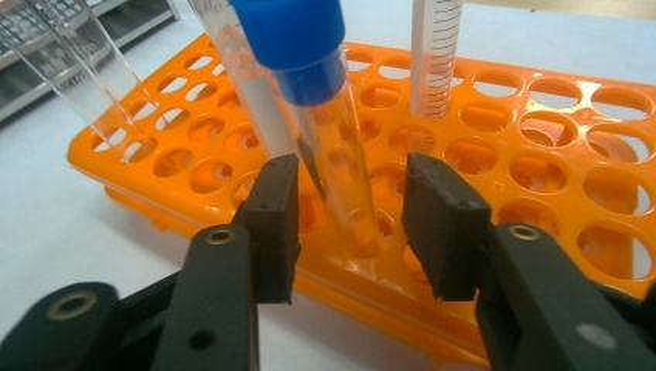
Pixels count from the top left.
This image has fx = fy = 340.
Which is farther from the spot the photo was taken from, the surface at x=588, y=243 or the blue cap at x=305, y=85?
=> the surface at x=588, y=243
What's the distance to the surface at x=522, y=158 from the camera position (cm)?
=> 12.2 centimetres
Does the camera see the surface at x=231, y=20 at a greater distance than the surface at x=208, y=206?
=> no
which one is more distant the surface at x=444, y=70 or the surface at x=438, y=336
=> the surface at x=444, y=70
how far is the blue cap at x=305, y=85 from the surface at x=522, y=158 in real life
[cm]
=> 9.4 centimetres
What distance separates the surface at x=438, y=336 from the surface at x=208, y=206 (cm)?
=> 9.0 centimetres
